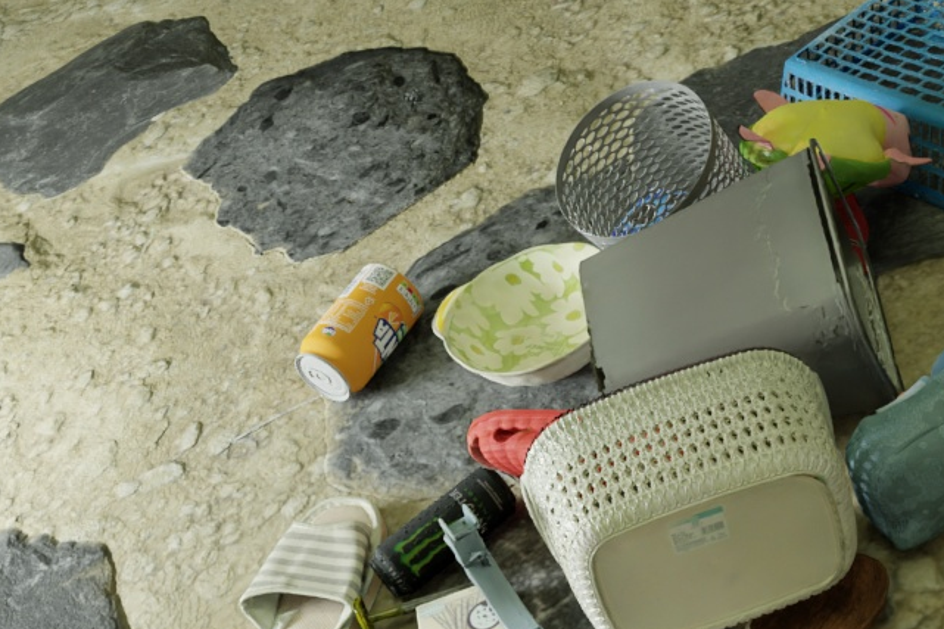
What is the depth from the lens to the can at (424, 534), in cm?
119.7
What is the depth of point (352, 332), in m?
1.39
